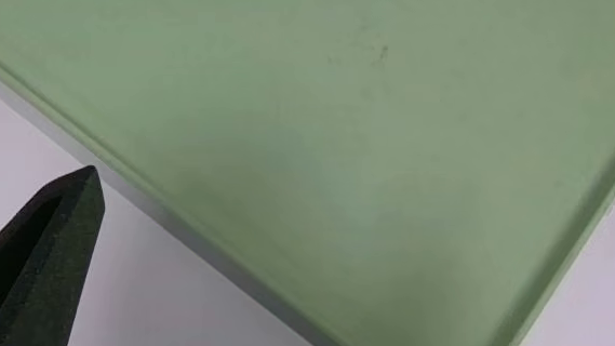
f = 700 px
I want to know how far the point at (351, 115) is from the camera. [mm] 286
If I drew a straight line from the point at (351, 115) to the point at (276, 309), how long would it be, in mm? 86
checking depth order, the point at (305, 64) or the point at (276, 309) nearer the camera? point at (276, 309)
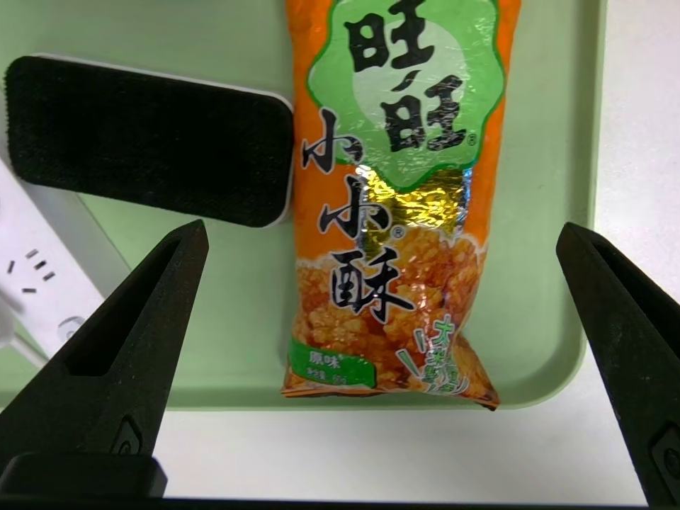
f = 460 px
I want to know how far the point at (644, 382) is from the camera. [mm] 81
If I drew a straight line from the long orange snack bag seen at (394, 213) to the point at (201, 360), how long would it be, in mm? 151
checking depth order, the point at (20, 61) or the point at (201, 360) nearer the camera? point at (20, 61)
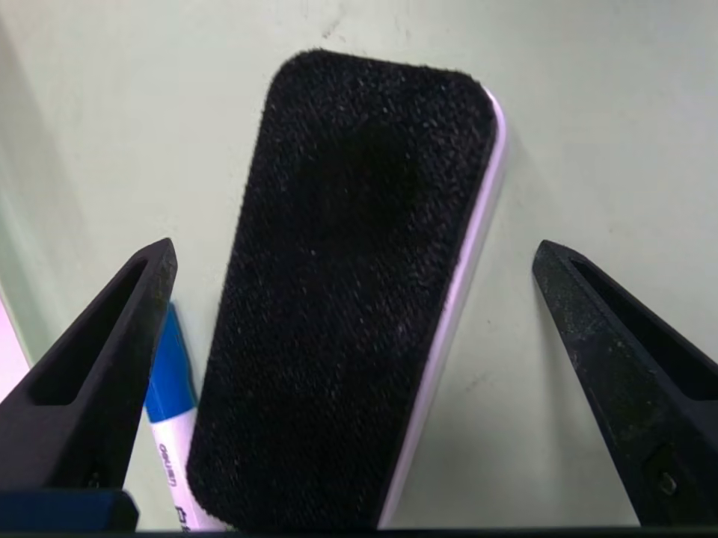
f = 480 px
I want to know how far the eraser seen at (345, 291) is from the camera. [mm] 109
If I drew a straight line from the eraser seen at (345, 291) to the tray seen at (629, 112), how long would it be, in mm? 80
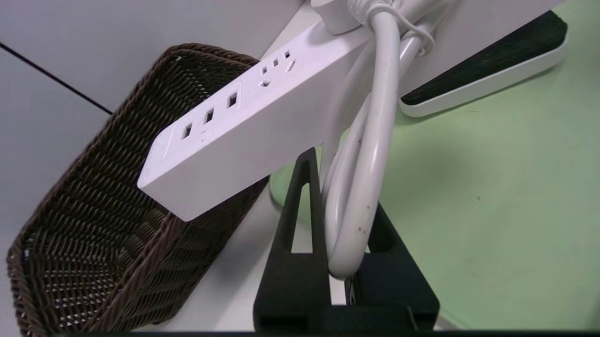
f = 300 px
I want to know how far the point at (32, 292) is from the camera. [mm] 272
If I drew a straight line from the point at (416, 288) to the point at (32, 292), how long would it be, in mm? 340
